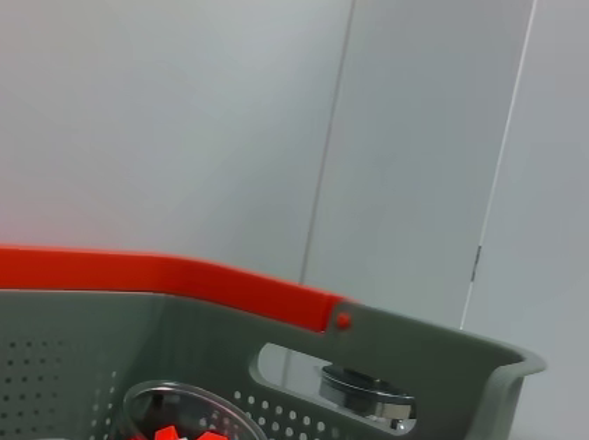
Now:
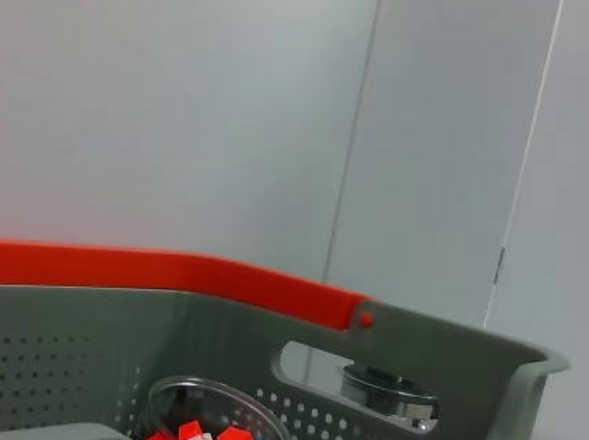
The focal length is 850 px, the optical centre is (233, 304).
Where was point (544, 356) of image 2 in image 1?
[521, 358]
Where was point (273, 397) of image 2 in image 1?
[251, 400]
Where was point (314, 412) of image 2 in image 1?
[292, 415]
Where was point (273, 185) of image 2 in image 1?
[249, 185]
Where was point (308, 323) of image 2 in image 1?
[285, 325]
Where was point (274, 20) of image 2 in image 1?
[249, 19]
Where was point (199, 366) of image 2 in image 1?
[176, 369]
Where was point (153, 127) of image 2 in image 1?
[127, 128]
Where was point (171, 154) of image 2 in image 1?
[145, 155]
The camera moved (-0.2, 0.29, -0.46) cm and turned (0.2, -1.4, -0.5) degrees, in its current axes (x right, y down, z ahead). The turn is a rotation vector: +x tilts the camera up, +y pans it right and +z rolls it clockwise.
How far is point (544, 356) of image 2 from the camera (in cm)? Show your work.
Match in image 1: (521, 358)
Lens distortion: small
With the camera's turn undone = (521, 358) rotated by (-0.2, 1.4, 0.5) degrees = (544, 364)
Disparity in y = 364 - 356 = 8 px, too small to triangulate
Depth by eye ≈ 38.9 cm
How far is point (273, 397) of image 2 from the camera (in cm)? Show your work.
Match in image 1: (251, 400)
Lens distortion: small
With the camera's turn undone = (251, 400) rotated by (-0.2, 1.4, 0.5) degrees = (271, 403)
Disparity in y = 403 - 397 = 6 px, too small to triangulate
Depth by eye ≈ 51.7 cm
